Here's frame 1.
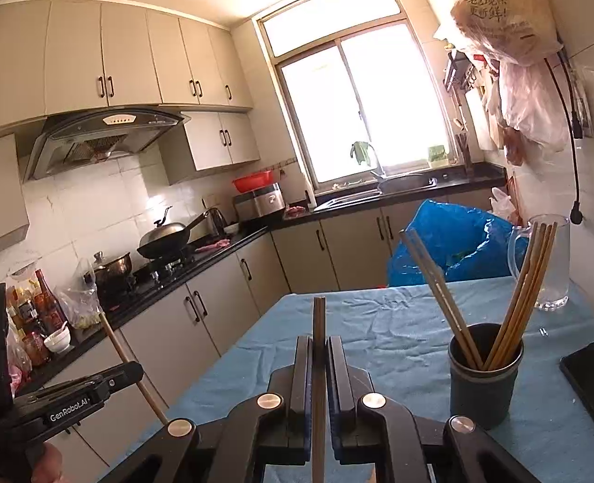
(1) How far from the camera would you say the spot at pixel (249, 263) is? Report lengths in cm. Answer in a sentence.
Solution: The spot at pixel (249, 263) sits 162.9 cm from the camera.
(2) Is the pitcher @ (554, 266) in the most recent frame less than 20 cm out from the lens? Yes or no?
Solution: No
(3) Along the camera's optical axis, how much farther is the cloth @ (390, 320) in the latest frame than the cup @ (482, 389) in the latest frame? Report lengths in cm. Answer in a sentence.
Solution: The depth gap between the cup @ (482, 389) in the latest frame and the farther cloth @ (390, 320) in the latest frame is 30.2 cm.
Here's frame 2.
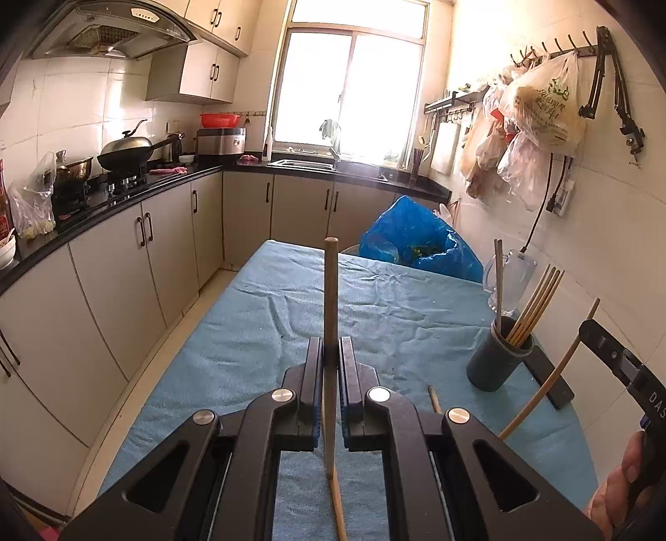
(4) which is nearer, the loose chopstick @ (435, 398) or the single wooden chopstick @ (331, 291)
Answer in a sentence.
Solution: In the comparison between the loose chopstick @ (435, 398) and the single wooden chopstick @ (331, 291), the closer to the camera is the single wooden chopstick.
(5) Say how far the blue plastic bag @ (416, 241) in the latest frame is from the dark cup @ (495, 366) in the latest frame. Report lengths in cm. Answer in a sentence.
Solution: Between the blue plastic bag @ (416, 241) in the latest frame and the dark cup @ (495, 366) in the latest frame, the distance is 65.2 cm.
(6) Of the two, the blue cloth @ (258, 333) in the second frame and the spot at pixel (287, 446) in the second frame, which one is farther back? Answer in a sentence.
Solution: Of the blue cloth @ (258, 333) in the second frame and the spot at pixel (287, 446) in the second frame, the more distant from the viewpoint is the blue cloth @ (258, 333) in the second frame.
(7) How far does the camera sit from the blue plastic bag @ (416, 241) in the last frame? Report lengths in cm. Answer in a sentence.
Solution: The blue plastic bag @ (416, 241) in the last frame sits 89.6 cm from the camera.
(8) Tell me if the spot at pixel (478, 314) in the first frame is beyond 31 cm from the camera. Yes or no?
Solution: Yes
